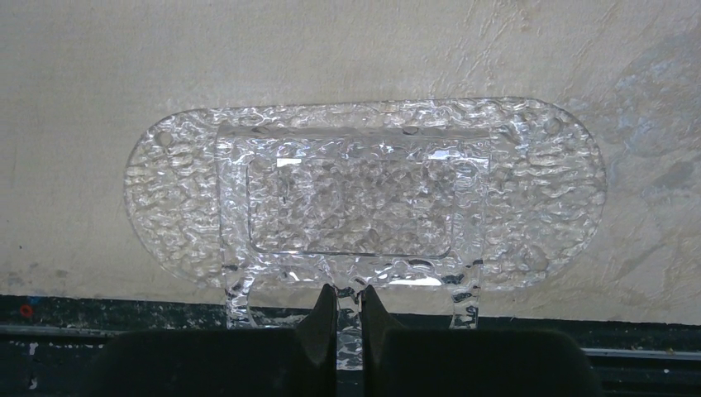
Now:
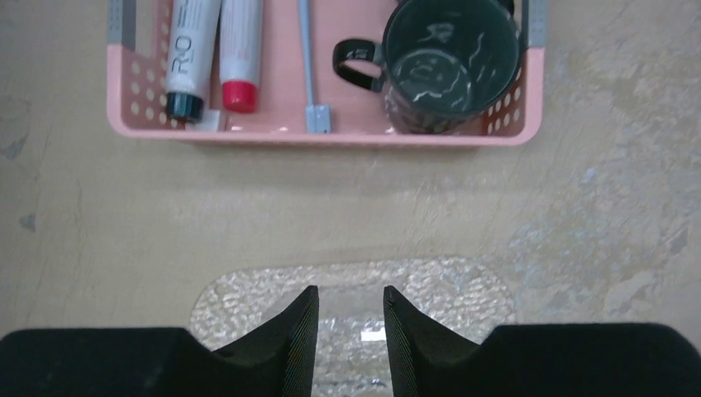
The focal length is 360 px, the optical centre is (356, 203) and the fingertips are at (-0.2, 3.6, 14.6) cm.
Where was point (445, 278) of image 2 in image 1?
[506, 132]
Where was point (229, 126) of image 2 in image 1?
out of view
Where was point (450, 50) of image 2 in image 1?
out of view
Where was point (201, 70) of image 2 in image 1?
out of view
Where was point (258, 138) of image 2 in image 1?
out of view
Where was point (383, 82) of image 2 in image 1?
out of view
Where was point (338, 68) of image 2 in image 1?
out of view
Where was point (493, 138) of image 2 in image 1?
out of view
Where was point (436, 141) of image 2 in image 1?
out of view
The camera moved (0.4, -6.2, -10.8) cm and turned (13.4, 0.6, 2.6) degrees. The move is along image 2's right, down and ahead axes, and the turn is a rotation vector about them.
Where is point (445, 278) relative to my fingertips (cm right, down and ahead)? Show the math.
Match in image 1: (506, 132)
Lens distortion: small
With the camera's turn undone = (506, 132) rotated by (-13.4, -0.6, -2.6) degrees = (497, 211)
Disparity in y = 211 - 278 = -67 px
Pixels from centre = 211 - 203 = 8 px
Depth = (focal length · move down - pixels from centre · move ahead) / disparity = (360 · (-6.2) - 8 · (-10.8)) / (-67) = (-2232 - (-86.4)) / (-67) = -2145.6 / (-67) = 32.0 cm
Right of the camera = (x - centre x) · depth / focal length = (445 - 356) · 32.0 / 360 = 7.9 cm
Down from the camera = (y - centre y) · depth / focal length = (278 - 203) · 32.0 / 360 = 6.7 cm
From the fingertips = (right, down, depth) - fingertips = (7.9, 6.7, 32.0) - (-0.2, 3.6, 14.6) = (8.1, 3.1, 17.4) cm
Between the fingers? no
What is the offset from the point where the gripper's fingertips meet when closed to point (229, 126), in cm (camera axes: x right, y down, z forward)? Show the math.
Match in image 1: out of view, so can't triangulate
Depth by eye ≈ 32.0 cm
Right of the camera = (x - centre x) · depth / focal length = (229 - 356) · 32.0 / 360 = -11.3 cm
Down from the camera = (y - centre y) · depth / focal length = (126 - 203) · 32.0 / 360 = -6.8 cm
From the fingertips = (right, down, depth) - fingertips = (-11.3, -6.8, 32.0) - (-0.2, 3.6, 14.6) = (-11.1, -10.4, 17.4) cm
Between the fingers? no
